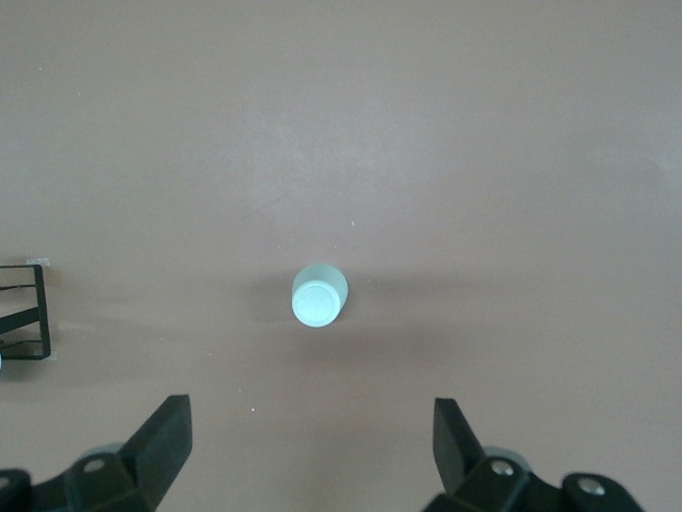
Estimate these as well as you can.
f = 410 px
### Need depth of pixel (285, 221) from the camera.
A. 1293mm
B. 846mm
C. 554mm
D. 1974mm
C

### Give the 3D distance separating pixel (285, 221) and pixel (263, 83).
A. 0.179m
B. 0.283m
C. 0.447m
A

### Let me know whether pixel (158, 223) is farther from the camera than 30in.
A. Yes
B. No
B

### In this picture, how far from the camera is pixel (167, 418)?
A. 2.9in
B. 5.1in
B

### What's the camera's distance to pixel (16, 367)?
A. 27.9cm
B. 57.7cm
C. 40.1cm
B

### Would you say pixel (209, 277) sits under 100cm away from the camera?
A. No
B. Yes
B

